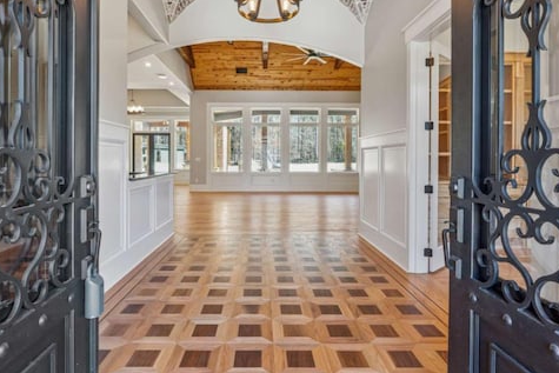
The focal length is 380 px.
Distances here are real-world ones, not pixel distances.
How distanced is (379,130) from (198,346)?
10.7 ft

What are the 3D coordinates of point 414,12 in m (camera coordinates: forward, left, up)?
(3.39, -1.23, 1.58)

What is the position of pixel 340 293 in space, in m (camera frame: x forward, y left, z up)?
(3.11, -0.50, -0.87)

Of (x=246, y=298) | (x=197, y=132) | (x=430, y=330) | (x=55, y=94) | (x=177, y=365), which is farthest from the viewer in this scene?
(x=197, y=132)

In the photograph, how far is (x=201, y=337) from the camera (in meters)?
2.32

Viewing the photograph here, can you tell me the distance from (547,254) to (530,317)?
436mm

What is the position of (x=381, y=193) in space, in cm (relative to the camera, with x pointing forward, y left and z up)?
(441, -119, -8)

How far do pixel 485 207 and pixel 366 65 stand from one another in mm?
4115

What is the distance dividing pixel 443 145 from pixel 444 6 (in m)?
1.46

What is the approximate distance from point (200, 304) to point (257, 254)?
60.2 inches

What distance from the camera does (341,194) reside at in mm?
11246

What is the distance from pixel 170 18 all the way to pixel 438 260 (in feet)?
14.5

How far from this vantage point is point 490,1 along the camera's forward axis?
120cm

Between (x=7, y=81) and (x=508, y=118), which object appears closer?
(x=7, y=81)

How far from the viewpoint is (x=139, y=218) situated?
386cm

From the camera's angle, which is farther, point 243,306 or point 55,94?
point 243,306

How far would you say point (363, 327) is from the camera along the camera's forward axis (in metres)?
2.48

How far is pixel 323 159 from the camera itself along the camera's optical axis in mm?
11802

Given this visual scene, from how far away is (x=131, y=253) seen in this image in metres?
3.56

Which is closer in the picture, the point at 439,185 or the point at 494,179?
the point at 494,179

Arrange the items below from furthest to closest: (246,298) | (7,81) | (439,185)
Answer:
(439,185), (246,298), (7,81)

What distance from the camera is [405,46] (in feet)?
12.0

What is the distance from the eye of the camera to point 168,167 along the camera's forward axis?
14882mm
